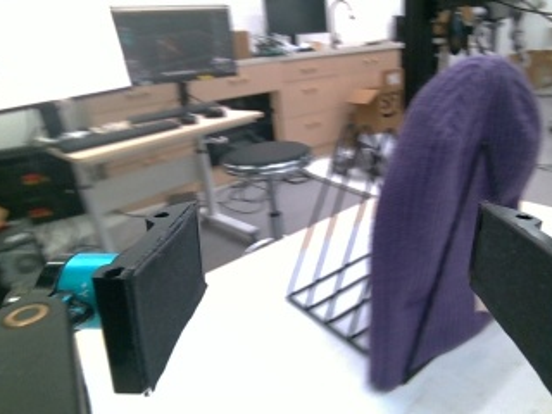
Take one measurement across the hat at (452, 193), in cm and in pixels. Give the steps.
Real size ≈ 25.7 cm
Edge pixels: (395, 387), (493, 58)
Apparent size = √((493 − 395)² + (387 − 58)²) = 343 px
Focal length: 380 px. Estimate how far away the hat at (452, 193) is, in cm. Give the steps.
Depth = focal length × real size ÷ apparent size = 380 × 25.7 ÷ 343 = 28.5 cm
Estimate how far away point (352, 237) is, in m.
0.533
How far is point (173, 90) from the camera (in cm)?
244.2
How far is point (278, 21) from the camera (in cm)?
308.1
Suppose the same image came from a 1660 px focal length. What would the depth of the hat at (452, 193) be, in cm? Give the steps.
Depth = focal length × real size ÷ apparent size = 1660 × 25.7 ÷ 343 = 124.4 cm
